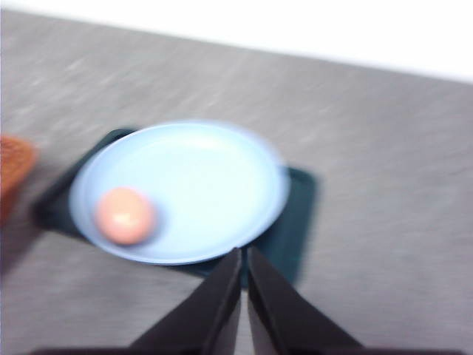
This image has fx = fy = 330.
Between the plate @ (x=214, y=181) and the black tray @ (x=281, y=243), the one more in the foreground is the black tray.
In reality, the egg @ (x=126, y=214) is 0.05 meters wide.
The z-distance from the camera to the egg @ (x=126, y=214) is 0.28 meters.
